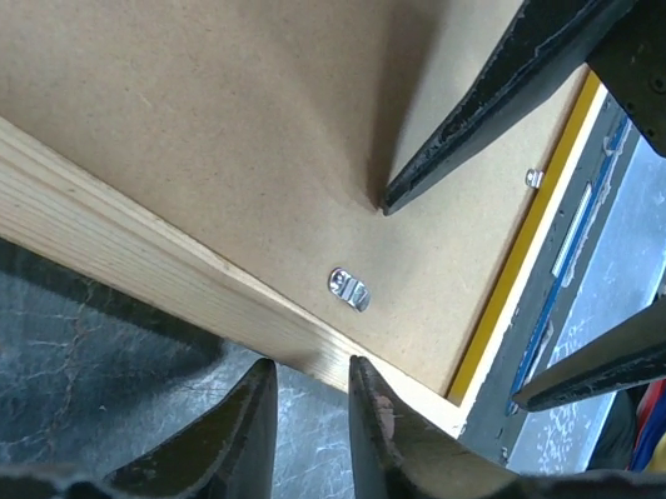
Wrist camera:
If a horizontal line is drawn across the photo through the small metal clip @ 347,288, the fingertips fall below it.
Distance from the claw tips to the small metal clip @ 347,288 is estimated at 3.1 cm.
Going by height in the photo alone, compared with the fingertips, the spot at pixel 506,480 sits lower.
